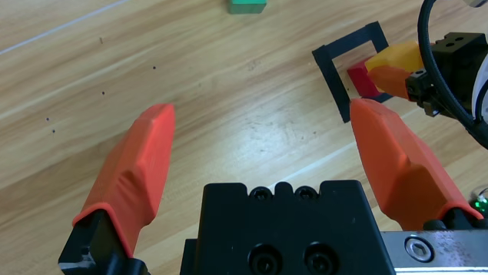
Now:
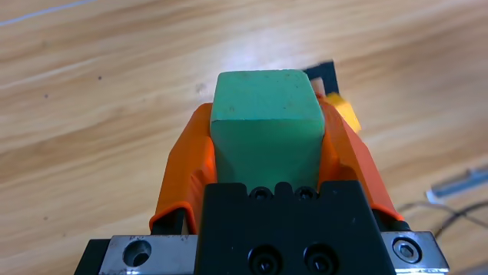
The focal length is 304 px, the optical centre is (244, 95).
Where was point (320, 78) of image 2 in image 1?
[370, 41]
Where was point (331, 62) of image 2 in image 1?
[377, 24]
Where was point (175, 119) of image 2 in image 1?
[233, 101]
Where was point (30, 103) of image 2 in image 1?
[87, 103]
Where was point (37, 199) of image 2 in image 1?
hidden
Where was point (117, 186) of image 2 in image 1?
[179, 185]
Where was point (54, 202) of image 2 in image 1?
hidden
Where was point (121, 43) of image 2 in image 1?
[172, 30]
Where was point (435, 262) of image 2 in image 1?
on the gripper
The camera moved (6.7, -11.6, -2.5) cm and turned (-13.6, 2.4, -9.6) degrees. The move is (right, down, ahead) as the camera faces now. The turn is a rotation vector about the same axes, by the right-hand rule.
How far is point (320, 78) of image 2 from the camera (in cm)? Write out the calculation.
Same point in image 1: (370, 41)
Lens distortion: small
Without the rotation = (370, 41) rotated by (13.6, -2.4, 9.6) degrees = (377, -14)
Shift in y = -14 − 78 = -92 px
Pixels from centre = -14 − 95 = -109 px
Depth = (focal length × move down − pixels from centre × move ahead) / shift = (304 × (-11.6) − (-109) × (-2.5)) / (-92) = (-3526.4 − 272.5) / (-92) = -3798.9 / (-92) = 41.3 cm
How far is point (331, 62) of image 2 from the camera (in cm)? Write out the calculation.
Same point in image 1: (377, 24)
Lens distortion: small
Without the rotation = (377, 24) rotated by (13.6, -2.4, 9.6) degrees = (389, -31)
Shift in y = -31 − 62 = -93 px
Pixels from centre = -31 − 95 = -126 px
Depth = (focal length × move down − pixels from centre × move ahead) / shift = (304 × (-11.6) − (-126) × (-2.5)) / (-93) = (-3526.4 − 315) / (-93) = -3841.4 / (-93) = 41.3 cm
